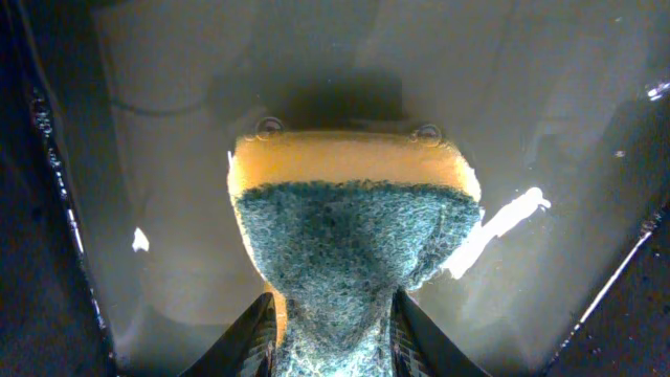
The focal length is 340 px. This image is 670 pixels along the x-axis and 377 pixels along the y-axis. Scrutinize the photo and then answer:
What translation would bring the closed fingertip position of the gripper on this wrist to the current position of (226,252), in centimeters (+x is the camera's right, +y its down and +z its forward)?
(-3.3, -1.4, 1.1)

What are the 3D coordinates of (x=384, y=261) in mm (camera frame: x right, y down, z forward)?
(10, 16, 74)

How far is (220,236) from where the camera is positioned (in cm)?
10.3

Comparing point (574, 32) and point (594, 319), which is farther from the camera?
point (594, 319)

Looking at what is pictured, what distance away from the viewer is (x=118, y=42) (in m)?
0.074

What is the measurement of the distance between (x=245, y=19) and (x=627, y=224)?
130 millimetres

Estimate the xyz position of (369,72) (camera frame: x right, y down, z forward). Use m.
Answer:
(0.008, -0.028, 0.081)

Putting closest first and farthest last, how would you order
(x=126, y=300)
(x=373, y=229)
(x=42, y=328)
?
(x=373, y=229), (x=42, y=328), (x=126, y=300)

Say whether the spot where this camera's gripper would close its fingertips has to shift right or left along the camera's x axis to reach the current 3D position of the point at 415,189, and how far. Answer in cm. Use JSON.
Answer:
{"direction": "right", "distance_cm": 1.7}

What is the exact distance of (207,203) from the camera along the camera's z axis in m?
0.096

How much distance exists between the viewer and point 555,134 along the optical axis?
0.092 metres

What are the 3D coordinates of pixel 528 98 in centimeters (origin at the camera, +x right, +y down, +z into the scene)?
(4.9, -2.3, 8.7)

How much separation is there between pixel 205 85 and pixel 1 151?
4.5cm

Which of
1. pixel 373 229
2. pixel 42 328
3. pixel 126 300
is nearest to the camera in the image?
pixel 373 229

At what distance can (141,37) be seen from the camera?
0.074 m

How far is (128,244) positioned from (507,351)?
149 mm

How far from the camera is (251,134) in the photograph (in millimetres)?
87

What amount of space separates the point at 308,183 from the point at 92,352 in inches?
4.09

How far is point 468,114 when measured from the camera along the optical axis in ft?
0.288

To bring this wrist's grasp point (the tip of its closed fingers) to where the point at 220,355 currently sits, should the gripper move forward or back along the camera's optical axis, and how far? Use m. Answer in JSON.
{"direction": "back", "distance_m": 0.034}

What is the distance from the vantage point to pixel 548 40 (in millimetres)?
80

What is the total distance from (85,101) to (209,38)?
0.034 meters

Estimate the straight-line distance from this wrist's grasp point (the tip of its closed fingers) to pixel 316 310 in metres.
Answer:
0.017

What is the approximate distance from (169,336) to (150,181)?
6.5 centimetres

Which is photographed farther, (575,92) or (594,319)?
(594,319)

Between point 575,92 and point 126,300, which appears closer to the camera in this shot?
point 575,92

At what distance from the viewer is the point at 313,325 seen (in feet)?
0.273
